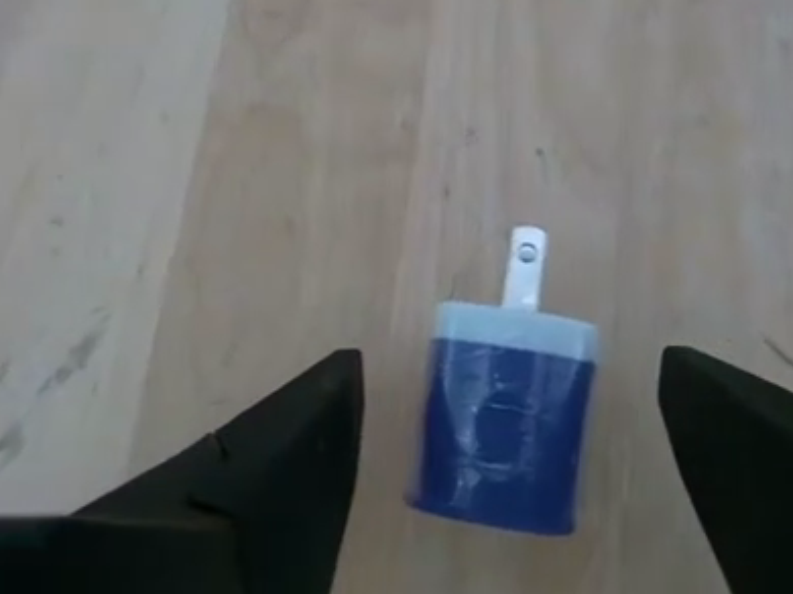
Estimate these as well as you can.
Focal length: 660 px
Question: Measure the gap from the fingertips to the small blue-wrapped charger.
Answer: 0.7 centimeters.

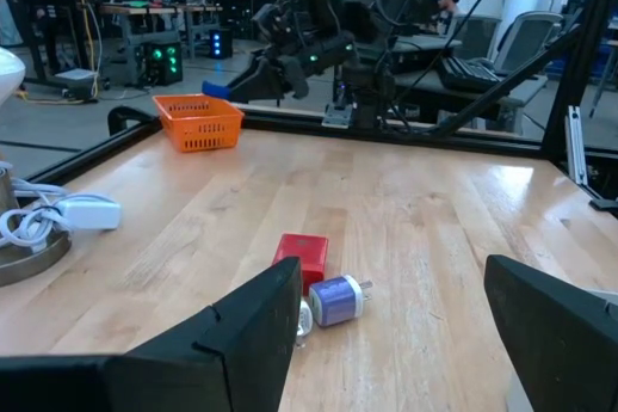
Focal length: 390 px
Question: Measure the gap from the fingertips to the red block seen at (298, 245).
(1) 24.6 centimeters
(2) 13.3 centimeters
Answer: 1

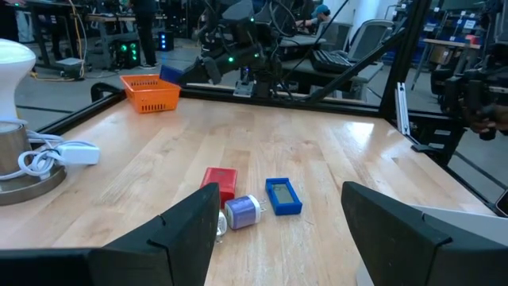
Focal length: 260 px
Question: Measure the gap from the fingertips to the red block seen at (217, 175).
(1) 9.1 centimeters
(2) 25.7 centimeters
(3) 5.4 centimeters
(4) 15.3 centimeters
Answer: 2

